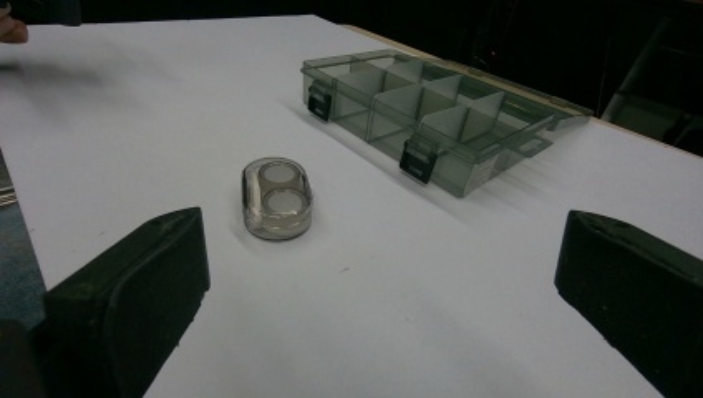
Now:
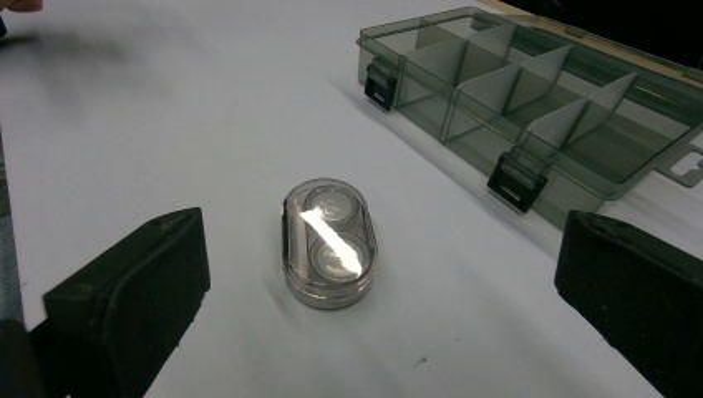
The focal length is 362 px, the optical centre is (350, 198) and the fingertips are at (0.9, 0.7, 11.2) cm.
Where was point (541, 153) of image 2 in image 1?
[431, 137]
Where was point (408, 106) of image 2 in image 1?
[343, 119]
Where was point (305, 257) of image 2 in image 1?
[260, 202]
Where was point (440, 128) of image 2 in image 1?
[365, 131]
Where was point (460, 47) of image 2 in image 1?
[380, 75]
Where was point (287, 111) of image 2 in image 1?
[244, 121]
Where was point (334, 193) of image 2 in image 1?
[281, 166]
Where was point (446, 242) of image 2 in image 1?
[367, 203]
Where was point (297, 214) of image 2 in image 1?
[253, 177]
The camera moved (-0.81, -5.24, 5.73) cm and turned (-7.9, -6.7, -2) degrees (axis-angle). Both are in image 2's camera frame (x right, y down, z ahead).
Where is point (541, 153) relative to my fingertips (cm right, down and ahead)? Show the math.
Match in image 1: (431, 137)
Lens distortion: small
Without the rotation = (431, 137) rotated by (7.9, 6.7, 2) degrees = (484, 85)
Parallax in y = 85 - 153 = -68 px
Pixels from centre = 85 - 198 = -113 px
Depth = (focal length * move down - pixels from centre * move ahead) / parallax = (362 * (-5.24) - (-113) * 5.73) / (-68) = (-1896.88 - (-647.49)) / (-68) = -1249.39 / (-68) = 18.4 cm
Right of the camera = (x - centre x) * depth / focal length = (541 - 350) * 18.4 / 362 = 9.7 cm
Down from the camera = (y - centre y) * depth / focal length = (153 - 198) * 18.4 / 362 = -2.3 cm
Offset = (right, down, depth) - fingertips = (9.7, -2.3, 18.4) - (0.9, 0.7, 11.2) = (8.8, -3.0, 7.2) cm
Would closing now pinch that exact spot? no
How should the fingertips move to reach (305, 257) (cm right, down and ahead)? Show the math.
Match in image 1: (260, 202)
Lens distortion: small
Without the rotation = (260, 202) rotated by (7.9, 6.7, 2) degrees = (304, 150)
Parallax in y = 150 - 257 = -107 px
Pixels from centre = 150 - 198 = -48 px
Depth = (focal length * move down - pixels from centre * move ahead) / parallax = (362 * (-5.24) - (-48) * 5.73) / (-107) = (-1896.88 - (-275.04)) / (-107) = -1621.84 / (-107) = 15.2 cm
Right of the camera = (x - centre x) * depth / focal length = (305 - 350) * 15.2 / 362 = -1.9 cm
Down from the camera = (y - centre y) * depth / focal length = (257 - 198) * 15.2 / 362 = 2.5 cm
Offset = (right, down, depth) - fingertips = (-1.9, 2.5, 15.2) - (0.9, 0.7, 11.2) = (-2.8, 1.8, 4.0) cm
Would closing now pinch that exact spot? no
